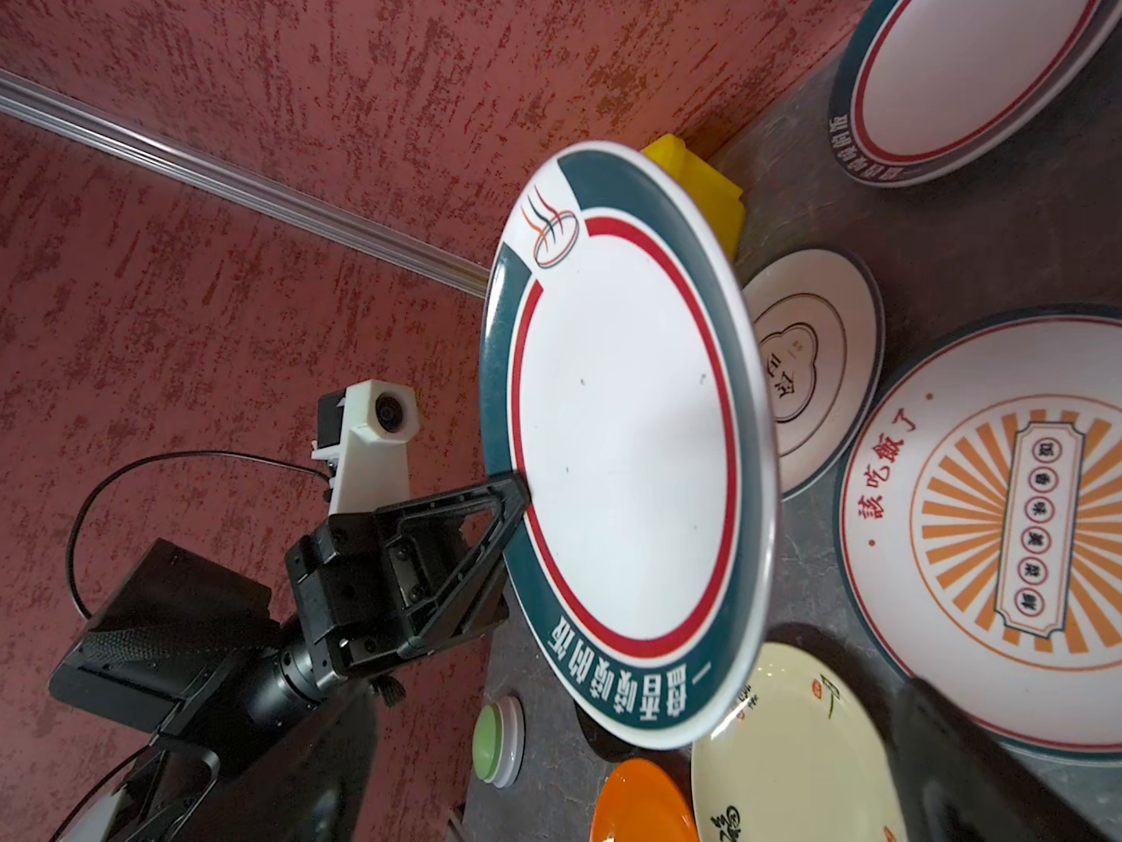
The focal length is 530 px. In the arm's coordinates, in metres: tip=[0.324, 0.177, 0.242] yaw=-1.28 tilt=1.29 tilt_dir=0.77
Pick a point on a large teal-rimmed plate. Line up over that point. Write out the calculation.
Large teal-rimmed plate: at (1091, 520)
Where the gripper would land: (1113, 733)
Error right in the picture ≈ 0.020 m, after correcting for the viewing angle (in raw pixels, the point is left of the landing spot)
Error up in the picture ≈ 0.072 m
Picture right, in the arm's axes = (cos(yaw), sin(yaw)) = (cos(-1.28), sin(-1.28)) = (0.287, -0.958)
Picture up, in the arm's axes = (-sin(yaw), cos(yaw)) = (0.958, 0.287)
Move = error right * picture right + error up * picture up = 0.020 * (0.287, -0.958) + 0.072 * (0.958, 0.287) = (0.075, 0.002) m
Target = tip + move = (0.324, 0.177) + (0.075, 0.002) = (0.399, 0.179) m
Length of the move = sqrt(0.075^2 + 0.002^2) = 0.075 m
Lined up to begin with (within 0.02 m)? 0.075 >= 0.02, so no
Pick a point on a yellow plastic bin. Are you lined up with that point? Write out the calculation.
Yellow plastic bin: at (715, 194)
Where the gripper would land: (1113, 733)
Error right in the picture ≈ -0.114 m
Error up in the picture ≈ 0.388 m
Picture right, in the arm's axes = (cos(yaw), sin(yaw)) = (cos(-1.28), sin(-1.28)) = (0.287, -0.958)
Picture up, in the arm's axes = (-sin(yaw), cos(yaw)) = (0.958, 0.287)
Move = error right * picture right + error up * picture up = -0.114 * (0.287, -0.958) + 0.388 * (0.958, 0.287) = (0.339, 0.221) m
Target = tip + move = (0.324, 0.177) + (0.339, 0.221) = (0.663, 0.398) m
Length of the move = sqrt(0.339^2 + 0.221^2) = 0.405 m
Lined up (within 0.02 m)? 0.405 >= 0.02, so no
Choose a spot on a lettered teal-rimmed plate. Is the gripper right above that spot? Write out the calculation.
Lettered teal-rimmed plate: at (621, 379)
Where the gripper would land: (1113, 733)
Error right in the picture ≈ -0.033 m
Error up in the picture ≈ 0.096 m
Picture right, in the arm's axes = (cos(yaw), sin(yaw)) = (cos(-1.28), sin(-1.28)) = (0.287, -0.958)
Picture up, in the arm's axes = (-sin(yaw), cos(yaw)) = (0.958, 0.287)
Move = error right * picture right + error up * picture up = -0.033 * (0.287, -0.958) + 0.096 * (0.958, 0.287) = (0.082, 0.059) m
Target = tip + move = (0.324, 0.177) + (0.082, 0.059) = (0.406, 0.236) m
Length of the move = sqrt(0.082^2 + 0.059^2) = 0.101 m
Lined up (within 0.02 m)? 0.101 >= 0.02, so no
